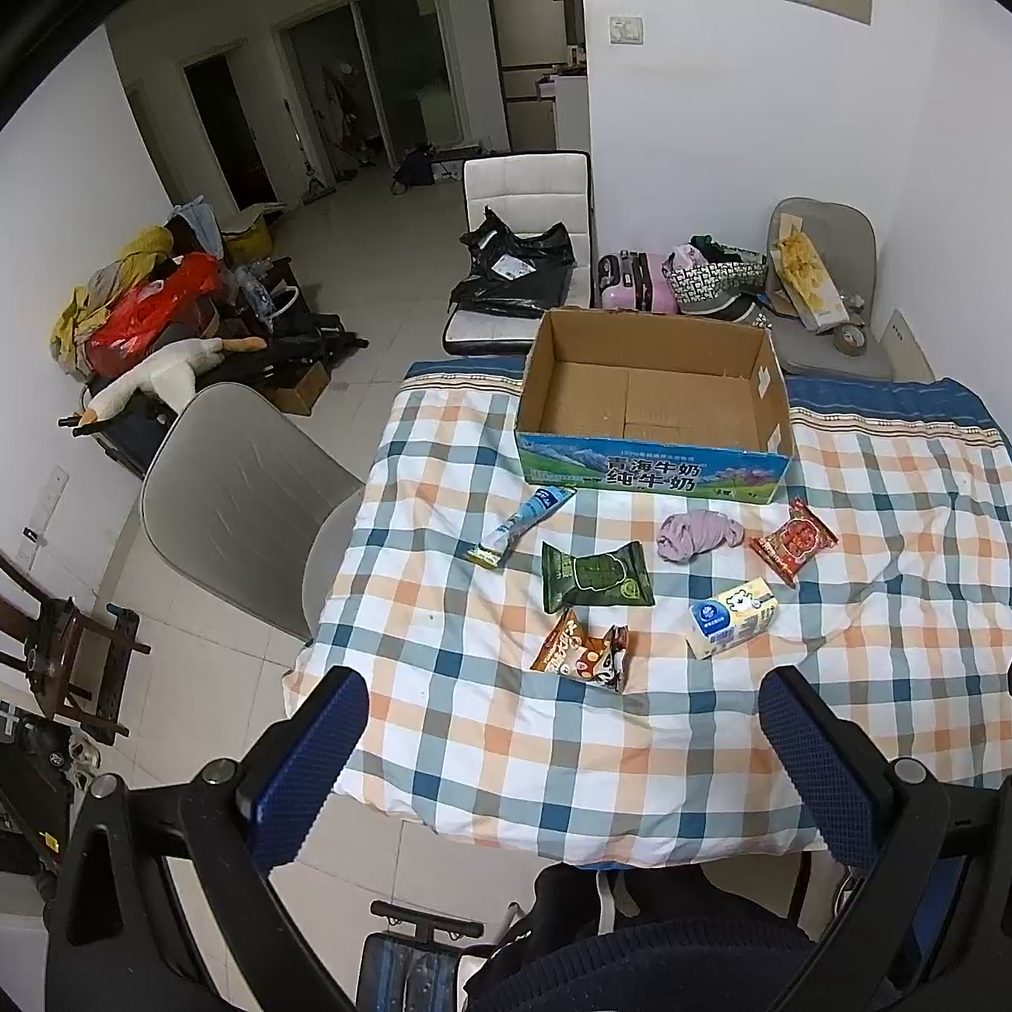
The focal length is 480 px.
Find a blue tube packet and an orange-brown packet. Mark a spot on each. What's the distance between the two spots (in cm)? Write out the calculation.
Blue tube packet: pixel (518, 526), depth ≈ 55.5 cm
Orange-brown packet: pixel (579, 652), depth ≈ 48.2 cm
Offset across the image ≈ 14.8 cm
Depth offset = 55.5 − 48.2 = 7.3 cm
Straight-line distance = √(offset across the image² + depth offset²) = √(14.8² + 7.3²) = 16.5 cm
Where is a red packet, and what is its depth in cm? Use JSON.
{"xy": [794, 539], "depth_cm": 53.3}
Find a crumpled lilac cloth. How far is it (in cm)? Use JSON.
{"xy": [697, 534], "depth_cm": 54.5}
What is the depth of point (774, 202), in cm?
109.8
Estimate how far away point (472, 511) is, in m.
0.574
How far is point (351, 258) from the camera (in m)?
2.374
